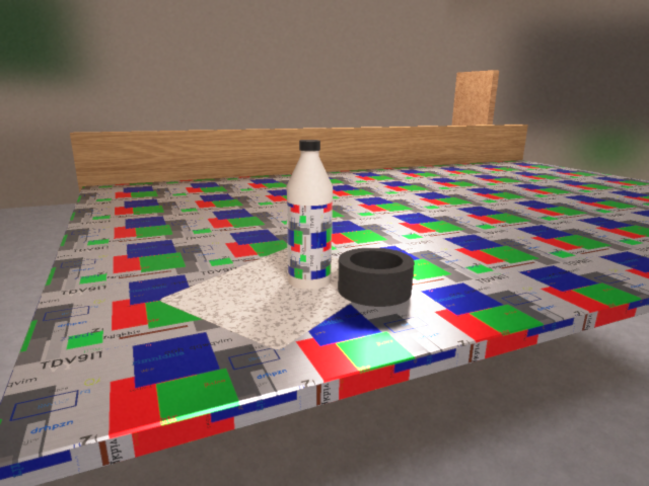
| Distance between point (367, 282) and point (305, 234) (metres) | 0.11 |
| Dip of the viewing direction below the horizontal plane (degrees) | 18 |
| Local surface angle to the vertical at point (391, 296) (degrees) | 0 |
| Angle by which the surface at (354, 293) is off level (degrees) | 90 |
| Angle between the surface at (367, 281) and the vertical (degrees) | 0 |
